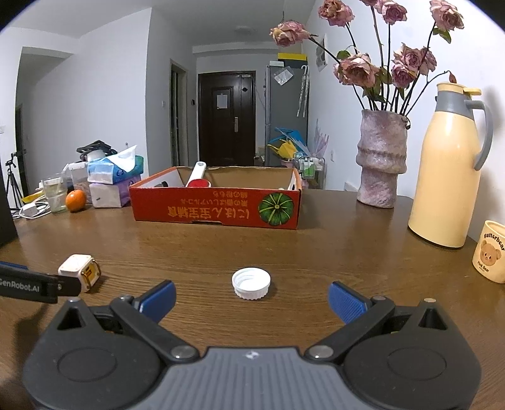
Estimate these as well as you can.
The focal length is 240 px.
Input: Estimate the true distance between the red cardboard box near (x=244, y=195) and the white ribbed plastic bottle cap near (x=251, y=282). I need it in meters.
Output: 0.179
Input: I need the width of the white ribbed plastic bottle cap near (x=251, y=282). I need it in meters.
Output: 0.040
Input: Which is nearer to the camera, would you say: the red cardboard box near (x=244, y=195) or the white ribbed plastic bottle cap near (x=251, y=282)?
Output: white ribbed plastic bottle cap
